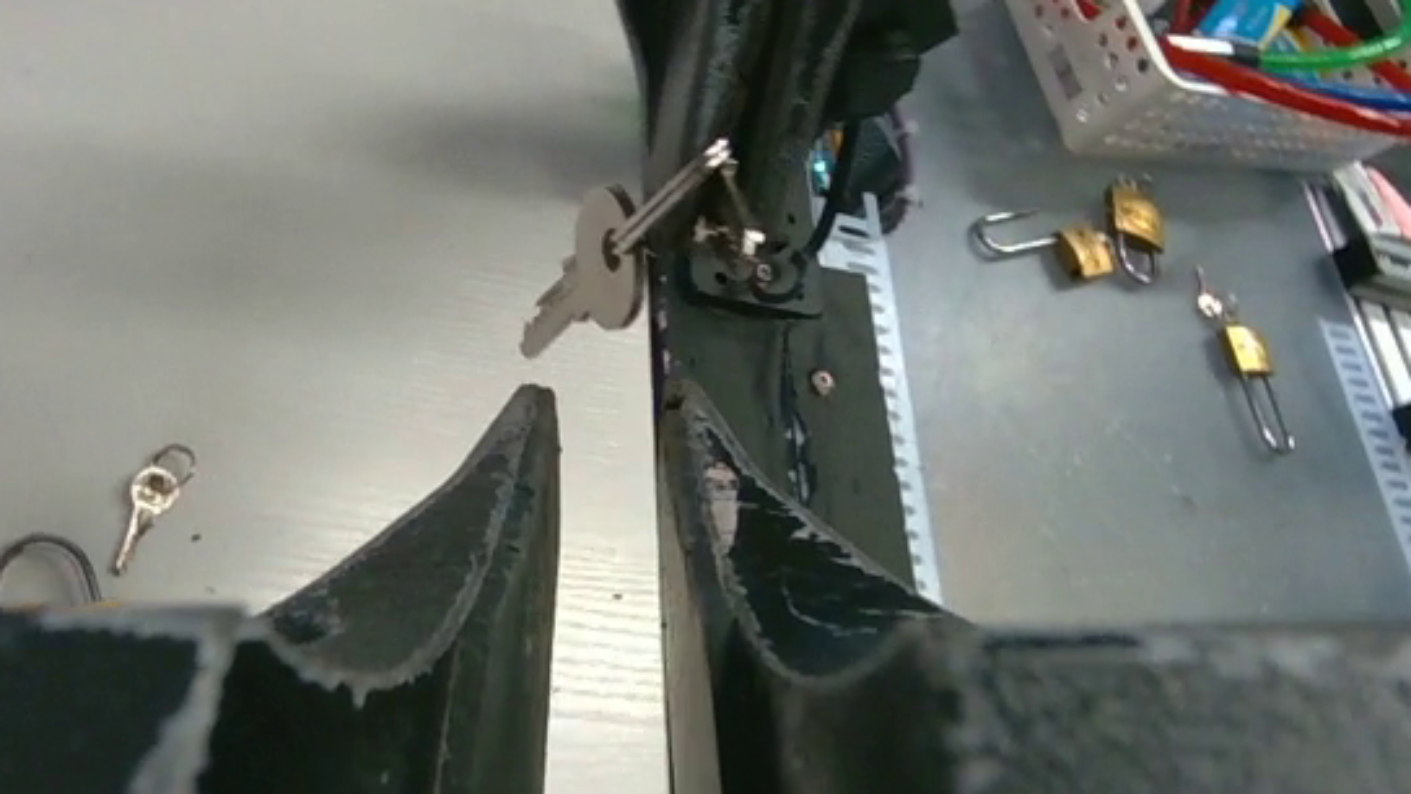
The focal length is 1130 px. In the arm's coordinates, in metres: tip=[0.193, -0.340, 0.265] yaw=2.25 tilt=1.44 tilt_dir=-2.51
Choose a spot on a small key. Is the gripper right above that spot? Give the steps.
Small key: pixel (156, 486)
Where the gripper would land: (315, 710)
Offset right in the image ≈ -0.060 m
Offset up in the image ≈ 0.065 m
Image right, in the arm's axes = (cos(yaw), sin(yaw)) = (cos(2.25), sin(2.25)) = (-0.628, 0.778)
Image up, in the arm's axes = (-sin(yaw), cos(yaw)) = (-0.778, -0.628)
Move = offset right × image right + offset up × image up = -0.060 × (-0.628, 0.778) + 0.065 × (-0.778, -0.628) = (-0.013, -0.087) m
Target = tip + move = (0.193, -0.340) + (-0.013, -0.087) = (0.180, -0.427) m
Length of the move = √((-0.013)² + (-0.087)²) = 0.088 m
Lined up (within 0.02 m)? 0.088 ≥ 0.02, so no
